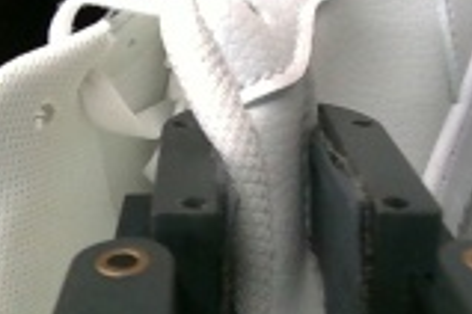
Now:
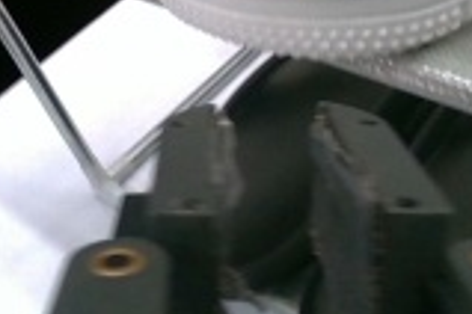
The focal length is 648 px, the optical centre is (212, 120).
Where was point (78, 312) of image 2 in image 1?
on the gripper
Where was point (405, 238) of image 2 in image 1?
on the gripper
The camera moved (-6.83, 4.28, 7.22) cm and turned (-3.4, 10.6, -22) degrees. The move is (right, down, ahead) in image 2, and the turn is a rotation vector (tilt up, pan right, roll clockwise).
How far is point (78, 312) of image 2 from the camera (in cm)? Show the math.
Match in image 1: it moves with the camera, so can't triangulate
Estimated depth ≈ 6.4 cm
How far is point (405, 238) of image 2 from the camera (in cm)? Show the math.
Match in image 1: it moves with the camera, so can't triangulate
Estimated depth ≈ 7.6 cm
